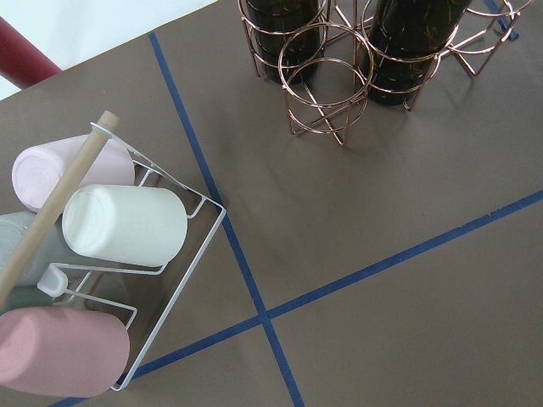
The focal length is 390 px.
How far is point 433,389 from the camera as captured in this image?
0.396 metres

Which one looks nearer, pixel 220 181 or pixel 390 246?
pixel 390 246

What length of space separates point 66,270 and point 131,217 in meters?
0.074

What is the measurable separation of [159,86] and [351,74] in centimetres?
24.4

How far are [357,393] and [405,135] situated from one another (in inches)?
11.32

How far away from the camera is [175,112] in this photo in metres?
0.498

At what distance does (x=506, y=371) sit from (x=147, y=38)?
0.576 meters

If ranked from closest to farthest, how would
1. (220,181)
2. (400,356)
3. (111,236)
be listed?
(111,236) → (400,356) → (220,181)

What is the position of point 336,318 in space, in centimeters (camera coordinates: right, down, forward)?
(7.0, 12.2, 42.2)

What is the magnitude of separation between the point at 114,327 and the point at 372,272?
267mm

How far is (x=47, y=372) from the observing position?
0.300 metres

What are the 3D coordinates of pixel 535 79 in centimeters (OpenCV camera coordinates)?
(30.6, -14.6, 45.3)

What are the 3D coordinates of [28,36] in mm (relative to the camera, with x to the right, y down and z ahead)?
(-392, -271, 631)

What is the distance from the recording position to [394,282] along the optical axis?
423mm

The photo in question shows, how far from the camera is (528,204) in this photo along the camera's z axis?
424mm

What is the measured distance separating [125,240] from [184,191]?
6.30 inches

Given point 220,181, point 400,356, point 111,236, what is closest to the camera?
point 111,236

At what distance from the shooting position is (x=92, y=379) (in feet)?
1.118

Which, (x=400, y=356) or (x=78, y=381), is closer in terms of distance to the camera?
(x=78, y=381)

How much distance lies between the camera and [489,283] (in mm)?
412

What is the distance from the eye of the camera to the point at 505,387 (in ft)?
1.277

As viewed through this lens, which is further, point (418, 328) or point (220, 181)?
point (220, 181)

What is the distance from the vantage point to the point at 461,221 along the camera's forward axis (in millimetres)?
428
